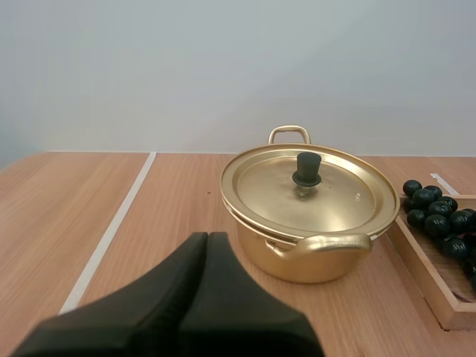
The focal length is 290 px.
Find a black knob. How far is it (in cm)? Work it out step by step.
Position in the image: (306, 176)
Endpoints: (306, 152), (306, 186)
Apparent size = 186 − 152 = 34 px
True size ≈ 3.3 cm
Depth = focal length × true size ÷ apparent size = 290 × 3.3 ÷ 34 = 28.1 cm
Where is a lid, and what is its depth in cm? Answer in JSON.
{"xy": [321, 191], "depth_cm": 27.2}
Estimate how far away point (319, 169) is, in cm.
30.6
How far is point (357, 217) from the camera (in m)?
0.247
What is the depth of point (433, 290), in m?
0.249
